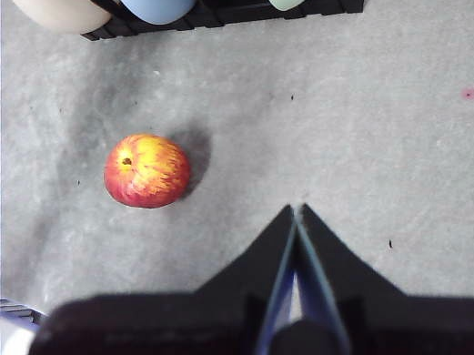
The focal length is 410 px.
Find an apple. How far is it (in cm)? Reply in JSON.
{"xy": [146, 175], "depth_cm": 37.8}
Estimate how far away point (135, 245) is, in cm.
43.9
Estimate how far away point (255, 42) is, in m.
0.44
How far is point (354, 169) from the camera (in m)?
0.35
